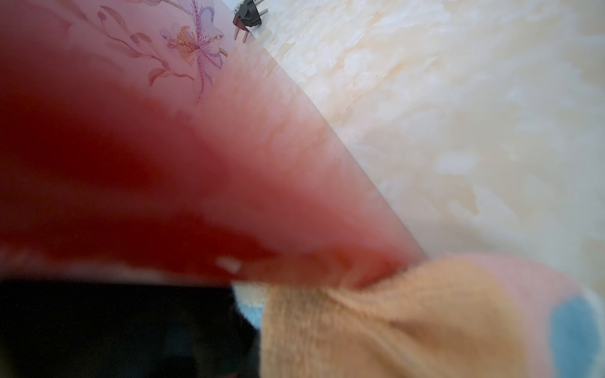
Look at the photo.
Prompt: Is the surface at (496, 95) nearer to the point the photo was taken from than the surface at (320, 120)?
Response: Yes

Prompt: what depth is the surface at (349, 127) at
Roughly is fine. Write numbers in words.
Response: Sixteen centimetres

Prompt: Is the surface at (253, 17) set back farther from the camera than the surface at (294, 71)?
Response: Yes

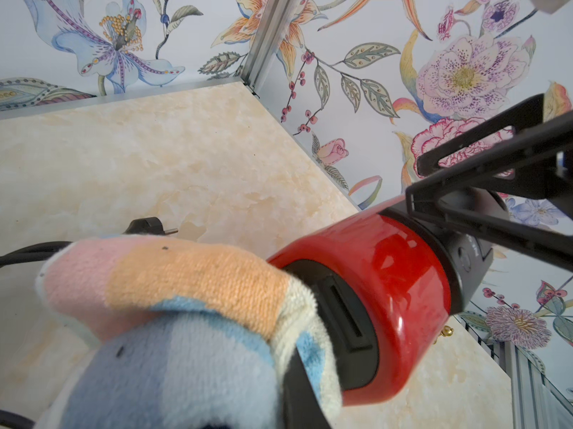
Prompt: Is the pastel striped cloth at pixel (184, 290) nearer to the point the photo was taken from than the surface at (39, 55)?
Response: Yes

Prompt: what depth is the surface at (85, 82) at
Roughly is fine. Write numbers in words.
Response: Thirty centimetres

Prompt: Is the surface at (486, 255) set back farther from the camera than the surface at (496, 227)?
Response: Yes

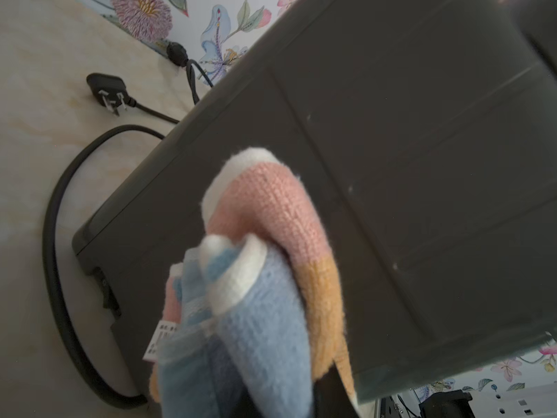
Prompt: Is the surface at (434, 208) nearer to the point the photo was taken from than the plug at pixel (108, 91)?
Response: Yes

Prompt: what depth is the surface at (169, 188) at
Roughly is fine. Write numbers in words.
Response: Fourteen centimetres

Prompt: Is the pastel knitted cloth at pixel (263, 289) set back farther from the camera than the surface at (70, 117)?
Response: No

